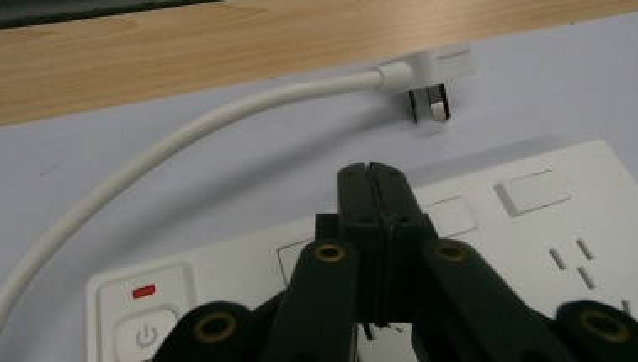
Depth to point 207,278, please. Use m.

The camera is 0.122 m from point 207,278.

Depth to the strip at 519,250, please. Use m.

The camera is 0.132 m from the strip at 519,250.

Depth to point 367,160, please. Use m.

The camera is 0.176 m from point 367,160.

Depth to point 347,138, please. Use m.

The camera is 0.182 m from point 347,138.

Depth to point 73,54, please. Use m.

The camera is 0.227 m from point 73,54.

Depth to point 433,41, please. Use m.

The camera is 0.249 m from point 433,41.

